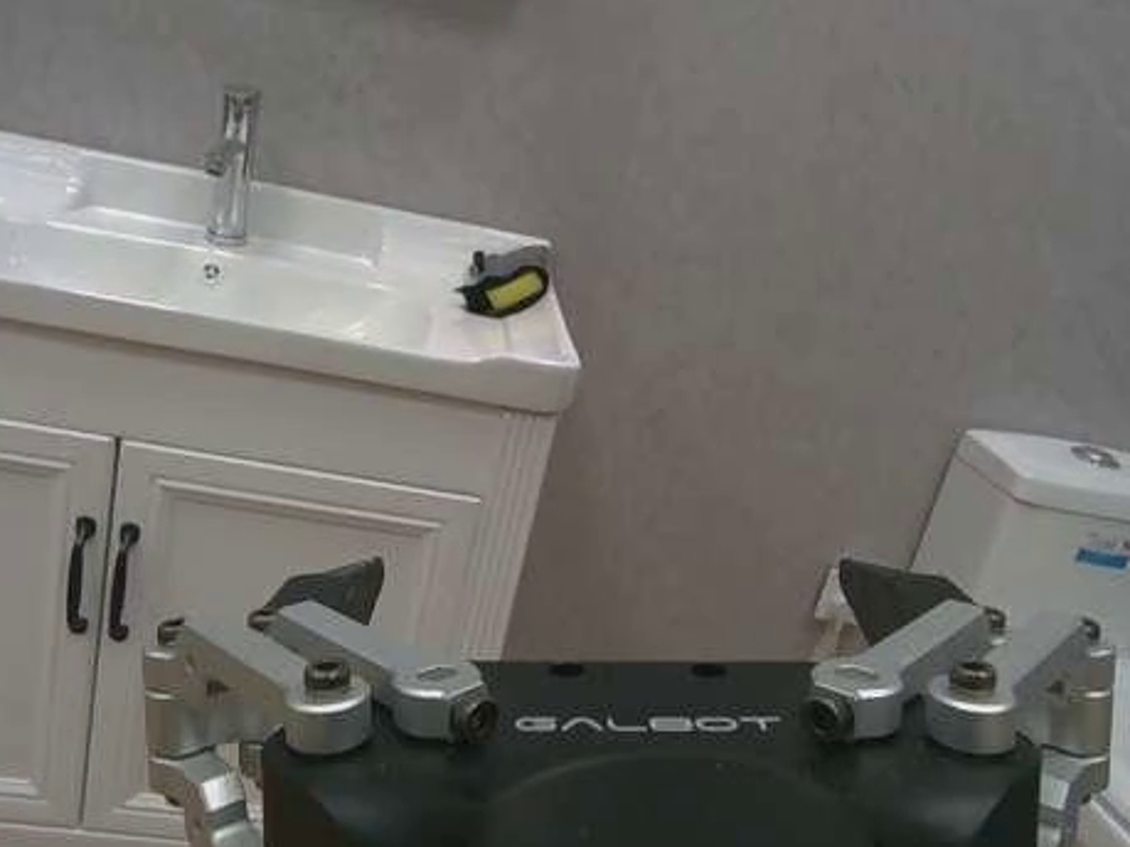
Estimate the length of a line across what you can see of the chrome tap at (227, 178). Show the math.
Physical size ~ 19.2 cm
Endpoints: (221, 245), (236, 88)
Apparent size = sqrt((236 - 221)**2 + (245 - 88)**2) = 158 px
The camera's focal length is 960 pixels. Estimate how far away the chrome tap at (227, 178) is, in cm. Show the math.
Distance = focal length * physical size / apparent size = 960 * 19.2 / 158 = 116.7 cm
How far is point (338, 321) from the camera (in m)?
1.141
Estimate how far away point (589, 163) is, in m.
1.281
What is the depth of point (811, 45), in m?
1.262
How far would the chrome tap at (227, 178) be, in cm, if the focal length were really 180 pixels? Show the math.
Distance = focal length * physical size / apparent size = 180 * 19.2 / 158 = 21.9 cm
